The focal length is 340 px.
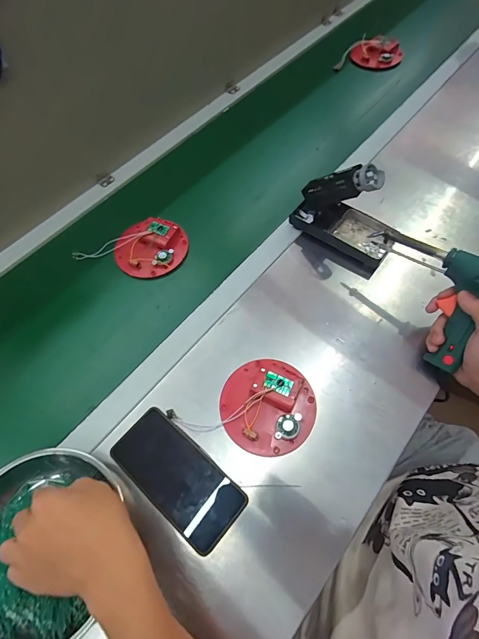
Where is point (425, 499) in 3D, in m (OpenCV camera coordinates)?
(0.230, 0.221, 0.419)

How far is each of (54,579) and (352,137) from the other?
1.270m

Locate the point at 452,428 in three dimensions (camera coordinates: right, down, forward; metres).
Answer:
(0.339, 0.174, 0.541)

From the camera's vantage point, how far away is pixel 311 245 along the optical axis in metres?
0.594

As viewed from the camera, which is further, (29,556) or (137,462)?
(137,462)

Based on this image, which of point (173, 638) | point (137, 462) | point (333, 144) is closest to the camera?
point (173, 638)

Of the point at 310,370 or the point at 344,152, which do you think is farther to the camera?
the point at 344,152

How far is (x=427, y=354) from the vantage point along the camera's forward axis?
1.491 feet

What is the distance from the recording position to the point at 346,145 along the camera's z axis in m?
1.155

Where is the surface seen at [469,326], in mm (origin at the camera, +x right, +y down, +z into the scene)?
(284, 9, 421)

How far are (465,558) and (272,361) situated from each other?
272mm

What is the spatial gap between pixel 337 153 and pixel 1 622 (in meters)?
1.338

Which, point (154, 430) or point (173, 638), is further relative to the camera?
point (154, 430)

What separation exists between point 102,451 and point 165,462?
0.082 meters

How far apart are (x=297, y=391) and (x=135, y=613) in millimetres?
269

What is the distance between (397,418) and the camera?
17.04 inches

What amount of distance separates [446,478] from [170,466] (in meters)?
0.365

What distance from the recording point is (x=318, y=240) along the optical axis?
1.880 ft

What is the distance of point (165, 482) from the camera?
40.0 cm

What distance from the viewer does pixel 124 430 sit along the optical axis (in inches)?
17.06

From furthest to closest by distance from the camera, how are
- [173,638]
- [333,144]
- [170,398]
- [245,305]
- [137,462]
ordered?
[333,144] → [245,305] → [170,398] → [137,462] → [173,638]

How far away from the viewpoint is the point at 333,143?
3.665 feet

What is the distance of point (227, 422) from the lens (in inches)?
17.03
